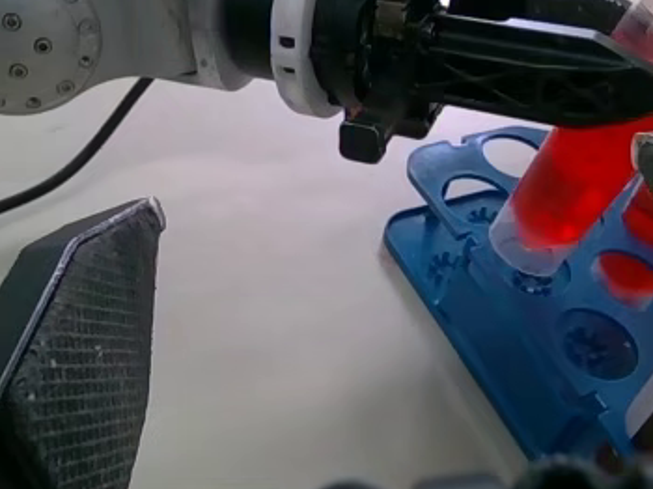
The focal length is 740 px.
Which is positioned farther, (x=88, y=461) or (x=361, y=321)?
(x=361, y=321)

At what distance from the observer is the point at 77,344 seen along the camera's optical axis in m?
0.075

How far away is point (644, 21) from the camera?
0.194 meters

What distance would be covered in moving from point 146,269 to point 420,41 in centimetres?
13.3

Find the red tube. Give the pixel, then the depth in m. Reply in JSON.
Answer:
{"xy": [594, 131], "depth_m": 0.210}

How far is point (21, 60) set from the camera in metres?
0.217

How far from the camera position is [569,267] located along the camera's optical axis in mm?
262

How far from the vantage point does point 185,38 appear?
0.230 m

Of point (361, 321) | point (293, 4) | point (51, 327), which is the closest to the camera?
point (51, 327)

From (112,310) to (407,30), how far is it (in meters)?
0.145

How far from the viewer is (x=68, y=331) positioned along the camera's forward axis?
0.243 feet

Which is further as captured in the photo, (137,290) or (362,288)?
(362,288)

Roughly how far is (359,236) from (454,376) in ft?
0.243

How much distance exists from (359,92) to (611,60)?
0.073 metres

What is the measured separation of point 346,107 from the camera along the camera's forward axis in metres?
0.230

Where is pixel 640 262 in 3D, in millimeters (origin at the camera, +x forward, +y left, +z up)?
(255, -109, -6)

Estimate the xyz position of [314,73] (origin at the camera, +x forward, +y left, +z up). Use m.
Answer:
(0.222, 0.004, 0.052)

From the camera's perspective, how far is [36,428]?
0.218 feet
